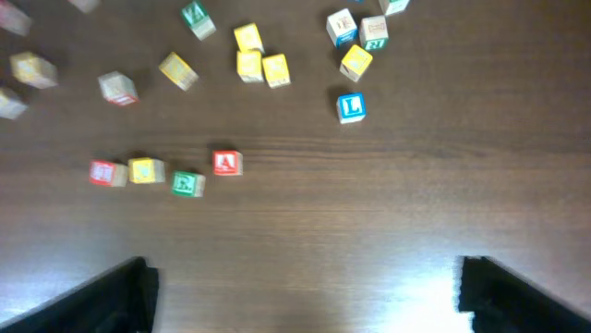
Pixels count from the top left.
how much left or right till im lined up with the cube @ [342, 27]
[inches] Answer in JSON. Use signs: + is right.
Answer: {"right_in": 2.5}
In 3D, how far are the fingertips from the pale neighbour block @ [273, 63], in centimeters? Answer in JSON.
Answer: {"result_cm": 35.1}
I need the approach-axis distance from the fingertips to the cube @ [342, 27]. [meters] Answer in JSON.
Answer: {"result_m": 0.369}
